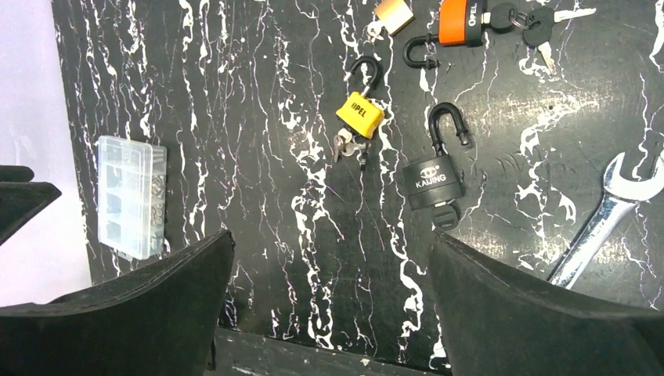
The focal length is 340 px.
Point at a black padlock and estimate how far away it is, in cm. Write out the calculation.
Pixel: (434, 187)
Edge pixels: (431, 206), (440, 102)
Size in pixels = sqrt((440 - 431)**2 + (206 - 102)**2) = 104 px
Real size ~ 11.2 cm
Distance = focal length * real size / size in pixels = 340 * 11.2 / 104 = 36.6 cm
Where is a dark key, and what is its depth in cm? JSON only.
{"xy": [506, 27], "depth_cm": 32.8}
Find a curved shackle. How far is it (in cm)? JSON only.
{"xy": [443, 109], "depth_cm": 36.4}
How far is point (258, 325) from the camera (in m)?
0.530
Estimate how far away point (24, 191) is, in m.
0.248
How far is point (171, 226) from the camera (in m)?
0.601
